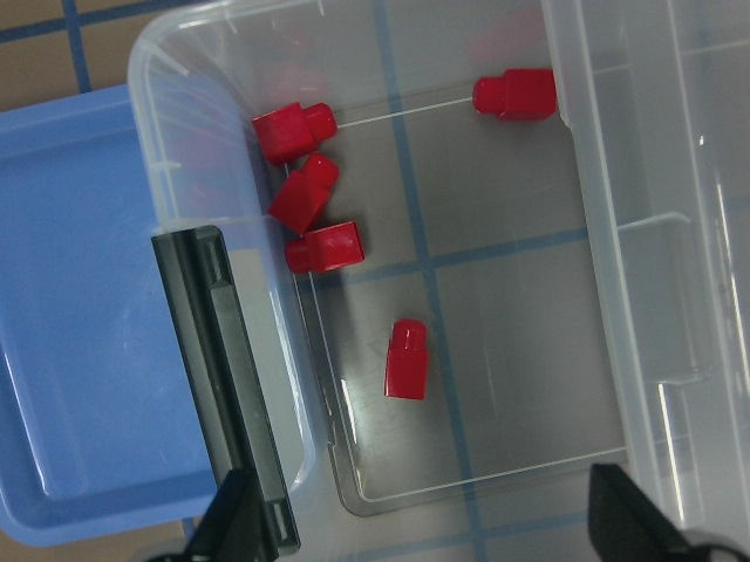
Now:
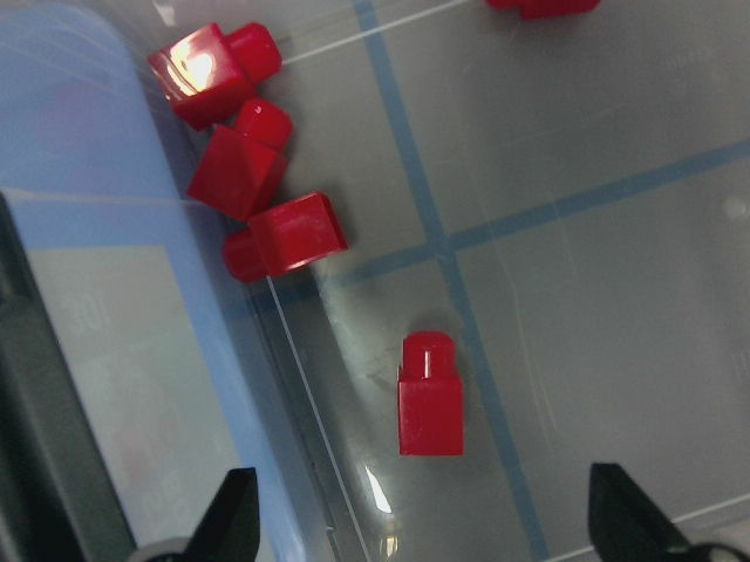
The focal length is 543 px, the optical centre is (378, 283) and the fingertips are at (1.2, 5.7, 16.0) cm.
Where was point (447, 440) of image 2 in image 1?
[414, 390]
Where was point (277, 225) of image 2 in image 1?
[323, 240]
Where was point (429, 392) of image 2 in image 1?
[406, 358]
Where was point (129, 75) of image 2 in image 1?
[237, 130]
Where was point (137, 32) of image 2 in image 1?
[247, 102]
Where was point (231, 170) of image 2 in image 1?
[298, 201]
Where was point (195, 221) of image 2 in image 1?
[269, 230]
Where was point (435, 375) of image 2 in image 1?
[411, 348]
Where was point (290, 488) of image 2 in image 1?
[311, 410]
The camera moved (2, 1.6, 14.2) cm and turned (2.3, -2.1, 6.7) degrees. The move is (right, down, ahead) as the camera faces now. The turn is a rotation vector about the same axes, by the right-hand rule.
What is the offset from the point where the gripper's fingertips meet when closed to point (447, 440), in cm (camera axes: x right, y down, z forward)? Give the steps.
Match in image 1: (414, 390)
Lens distortion: small
With the camera's turn undone = (414, 390) rotated by (-2.3, 2.1, -6.7) degrees = (448, 407)
Disparity in y = 407 − 440 = -33 px
Pixels from centre = 407 − 283 = 124 px
Depth = (focal length × move down − pixels from centre × move ahead) ÷ disparity = (543 × 1.6 − 124 × 14.2) ÷ (-33) = (868.8 − 1760.8) ÷ (-33) = -892 ÷ (-33) = 27.0 cm
Right of the camera = (x − centre x) × depth ÷ focal length = (447 − 378) × 27.0 ÷ 543 = 3.4 cm
Down from the camera = (y − centre y) × depth ÷ focal length = (440 − 283) × 27.0 ÷ 543 = 7.8 cm
Offset = (right, down, depth) − fingertips = (3.4, 7.8, 27.0) − (1.2, 5.7, 16.0) = (2.2, 2.1, 11.0) cm
If I closed now, would that point be between the fingertips? no
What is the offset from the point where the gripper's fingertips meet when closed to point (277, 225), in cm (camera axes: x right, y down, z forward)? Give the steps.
Match in image 1: (323, 240)
Lens distortion: small
With the camera's turn undone = (323, 240) rotated by (-2.3, 2.1, -6.7) degrees = (340, 267)
Disparity in x = 340 − 277 = 63 px
Pixels from centre = 340 − 378 = -38 px
Depth = (focal length × move right − pixels from centre × move ahead) ÷ disparity = (543 × 2 − (-38) × 14.2) ÷ 63 = (1086 − (-539.6)) ÷ 63 = 1625.6 ÷ 63 = 25.8 cm
Right of the camera = (x − centre x) × depth ÷ focal length = (277 − 378) × 25.8 ÷ 543 = -4.8 cm
Down from the camera = (y − centre y) × depth ÷ focal length = (225 − 283) × 25.8 ÷ 543 = -2.8 cm
Offset = (right, down, depth) − fingertips = (-4.8, -2.8, 25.8) − (1.2, 5.7, 16.0) = (-6.0, -8.5, 9.8) cm
If I closed now, would that point be between the fingertips? no
